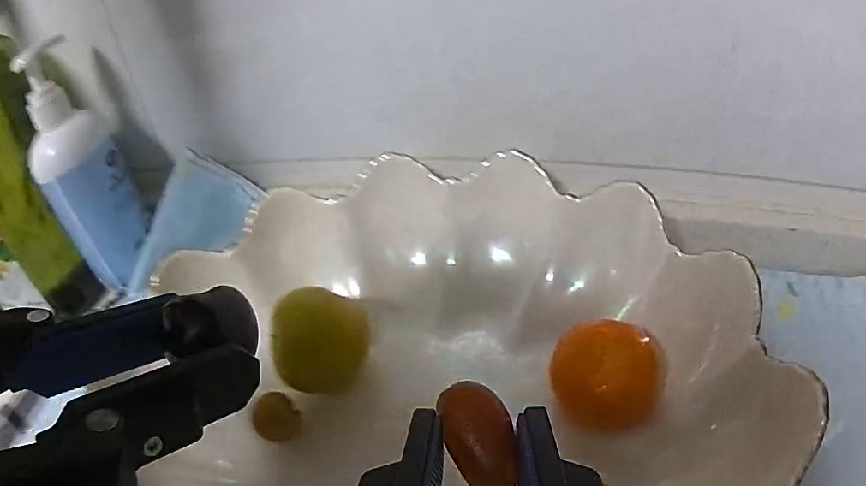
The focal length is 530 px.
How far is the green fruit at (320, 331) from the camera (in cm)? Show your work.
Actual span ≈ 4.7 cm
Edge pixels: (320, 287), (320, 394)
Apparent span = 394 − 287 = 107 px
Distance = focal length × actual span ÷ apparent span = 530 × 4.7 ÷ 107 = 23.3 cm
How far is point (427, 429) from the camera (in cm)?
11.0
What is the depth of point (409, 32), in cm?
22.6
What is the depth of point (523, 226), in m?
0.249
